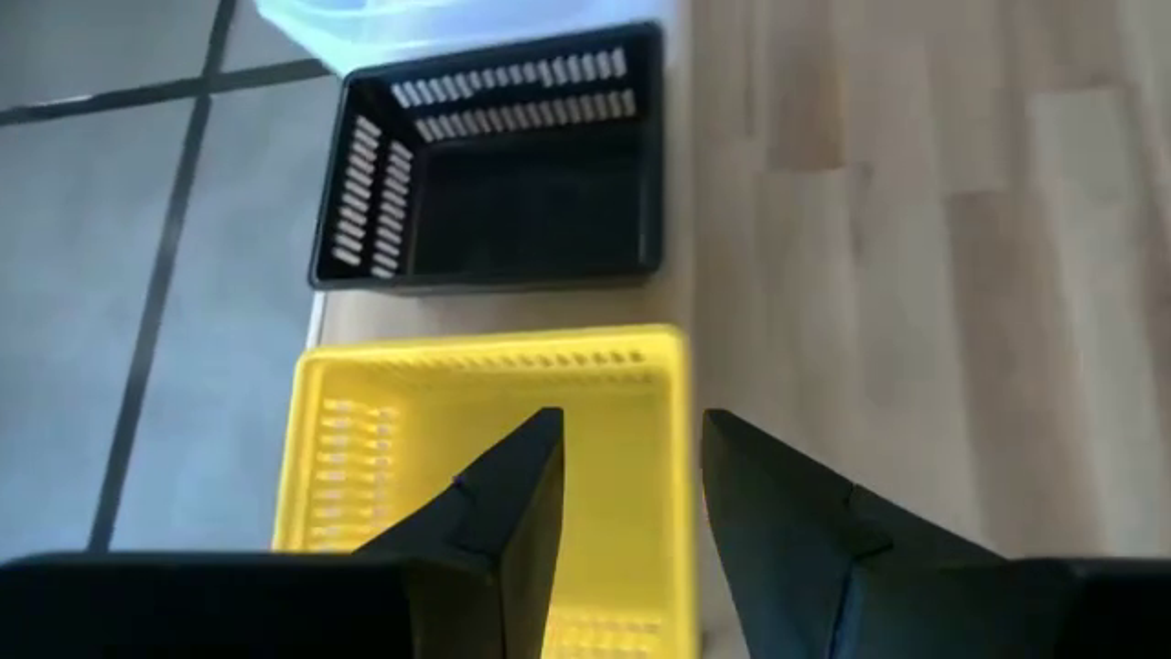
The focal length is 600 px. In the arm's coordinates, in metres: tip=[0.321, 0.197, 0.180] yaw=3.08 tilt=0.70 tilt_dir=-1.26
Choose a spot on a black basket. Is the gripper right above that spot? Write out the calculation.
Black basket: at (494, 180)
Where the gripper would land: (730, 487)
Error right in the image ≈ -0.123 m
Error up in the image ≈ 0.178 m
Image right, in the arm's axes = (cos(yaw), sin(yaw)) = (cos(3.08), sin(3.08)) = (-0.998, 0.062)
Image up, in the arm's axes = (-sin(yaw), cos(yaw)) = (-0.062, -0.998)
Move = error right · image right + error up · image up = -0.123 · (-0.998, 0.062) + 0.178 · (-0.062, -0.998) = (0.112, -0.185) m
Target = tip + move = (0.321, 0.197) + (0.112, -0.185) = (0.433, 0.012) m
Length of the move = √(0.112² + (-0.185)²) = 0.216 m
Lined up (within 0.02 m)? 0.216 ≥ 0.02, so no
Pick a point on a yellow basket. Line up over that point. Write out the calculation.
Yellow basket: at (405, 403)
Where the gripper would land: (730, 487)
Error right in the image ≈ -0.157 m
Error up in the image ≈ 0.041 m
Image right, in the arm's axes = (cos(yaw), sin(yaw)) = (cos(3.08), sin(3.08)) = (-0.998, 0.062)
Image up, in the arm's axes = (-sin(yaw), cos(yaw)) = (-0.062, -0.998)
Move = error right · image right + error up · image up = -0.157 · (-0.998, 0.062) + 0.041 · (-0.062, -0.998) = (0.154, -0.051) m
Target = tip + move = (0.321, 0.197) + (0.154, -0.051) = (0.475, 0.146) m
Length of the move = √(0.154² + (-0.051)²) = 0.162 m
Already lined up (within 0.02 m)? 0.162 ≥ 0.02, so no
